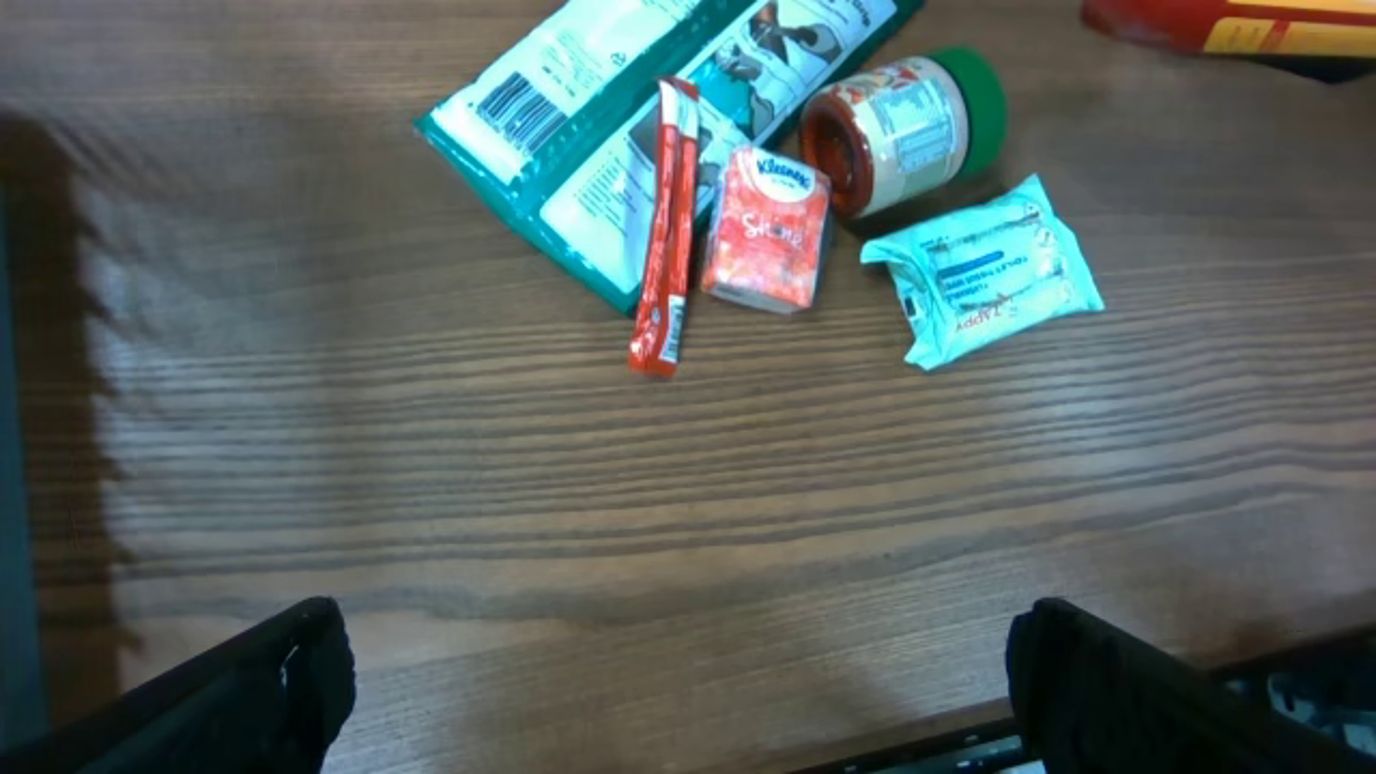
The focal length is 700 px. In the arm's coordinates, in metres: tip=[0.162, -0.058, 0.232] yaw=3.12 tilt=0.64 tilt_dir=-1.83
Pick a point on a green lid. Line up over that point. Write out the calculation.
Green lid: pixel (962, 63)
Going straight down, the gripper lands at: (597, 538)
Error right in the picture ≈ 0.167 m
Error up in the picture ≈ 0.233 m
Picture right, in the arm's axes = (cos(yaw), sin(yaw)) = (cos(3.12), sin(3.12)) = (-1.000, 0.022)
Picture up, in the arm's axes = (-sin(yaw), cos(yaw)) = (-0.022, -1.000)
Move = error right * picture right + error up * picture up = 0.167 * (-1.000, 0.022) + 0.233 * (-0.022, -1.000) = (-0.172, -0.229) m
Target = tip + move = (0.162, -0.058) + (-0.172, -0.229) = (-0.010, -0.287) m
Distance to move = sqrt((-0.172)^2 + (-0.229)^2) = 0.286 m
Lined up before moving (within 0.02 m)? 0.286 >= 0.02, so no
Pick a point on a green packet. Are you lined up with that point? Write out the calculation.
Green packet: pixel (542, 130)
Going straight down, the gripper lands at: (597, 538)
Error right in the picture ≈ -0.034 m
Error up in the picture ≈ 0.199 m
Picture right, in the arm's axes = (cos(yaw), sin(yaw)) = (cos(3.12), sin(3.12)) = (-1.000, 0.022)
Picture up, in the arm's axes = (-sin(yaw), cos(yaw)) = (-0.022, -1.000)
Move = error right * picture right + error up * picture up = -0.034 * (-1.000, 0.022) + 0.199 * (-0.022, -1.000) = (0.030, -0.200) m
Target = tip + move = (0.162, -0.058) + (0.030, -0.200) = (0.192, -0.258) m
Distance to move = sqrt(0.030^2 + (-0.200)^2) = 0.202 m
Lined up (within 0.02 m)? 0.202 >= 0.02, so no
